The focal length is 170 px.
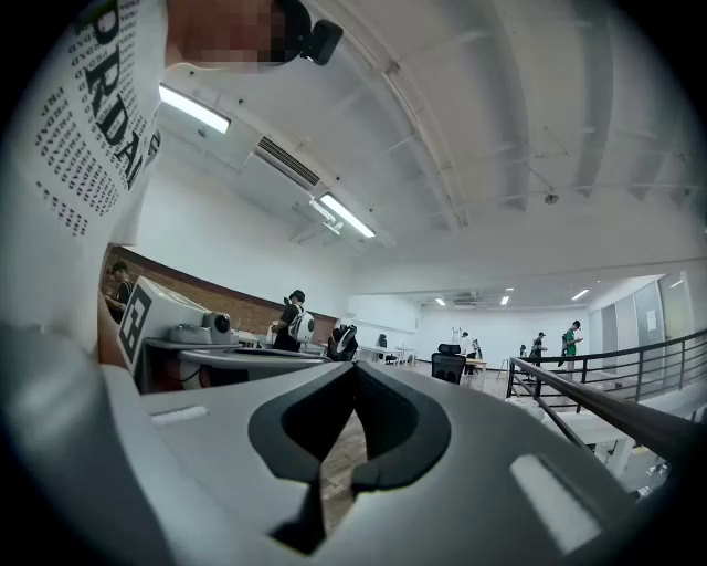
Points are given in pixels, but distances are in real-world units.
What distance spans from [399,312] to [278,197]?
5233 mm

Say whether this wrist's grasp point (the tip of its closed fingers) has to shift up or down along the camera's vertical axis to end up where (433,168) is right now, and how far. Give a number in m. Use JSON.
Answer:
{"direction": "up", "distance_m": 1.514}

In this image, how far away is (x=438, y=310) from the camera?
240.98 inches

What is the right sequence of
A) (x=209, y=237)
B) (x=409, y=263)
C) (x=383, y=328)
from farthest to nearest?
(x=383, y=328), (x=409, y=263), (x=209, y=237)

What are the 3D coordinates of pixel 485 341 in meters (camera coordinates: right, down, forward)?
(4.551, 2.180, 4.822)

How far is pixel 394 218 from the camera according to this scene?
3017 mm

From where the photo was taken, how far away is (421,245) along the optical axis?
328.5 cm

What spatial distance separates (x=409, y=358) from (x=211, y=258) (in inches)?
258.99

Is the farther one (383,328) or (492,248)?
(383,328)

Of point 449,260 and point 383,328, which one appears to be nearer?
point 449,260

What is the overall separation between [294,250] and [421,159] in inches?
108.01

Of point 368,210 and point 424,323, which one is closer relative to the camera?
point 368,210

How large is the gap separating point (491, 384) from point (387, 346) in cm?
337.1

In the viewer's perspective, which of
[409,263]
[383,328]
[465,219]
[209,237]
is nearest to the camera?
[209,237]

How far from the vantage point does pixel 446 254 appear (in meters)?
2.88

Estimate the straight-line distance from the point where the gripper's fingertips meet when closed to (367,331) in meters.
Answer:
5.02

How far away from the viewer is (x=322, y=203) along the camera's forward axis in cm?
245.0

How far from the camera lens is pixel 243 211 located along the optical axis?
251.0cm

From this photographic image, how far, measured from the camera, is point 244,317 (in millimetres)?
2517

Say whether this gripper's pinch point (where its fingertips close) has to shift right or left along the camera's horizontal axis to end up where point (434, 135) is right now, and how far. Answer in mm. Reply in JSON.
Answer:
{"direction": "right", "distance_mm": 921}

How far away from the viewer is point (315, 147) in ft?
6.04

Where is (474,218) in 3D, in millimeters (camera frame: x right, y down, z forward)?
(2226, -1167, 2660)

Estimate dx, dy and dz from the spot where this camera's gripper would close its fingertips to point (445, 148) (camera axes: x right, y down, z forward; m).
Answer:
(1.068, -1.626, 1.432)

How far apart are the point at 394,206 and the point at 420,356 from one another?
5.73m

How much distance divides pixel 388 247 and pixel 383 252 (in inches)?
9.76

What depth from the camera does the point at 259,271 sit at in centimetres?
272.5

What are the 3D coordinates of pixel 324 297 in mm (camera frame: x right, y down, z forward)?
(-757, 418, 3736)
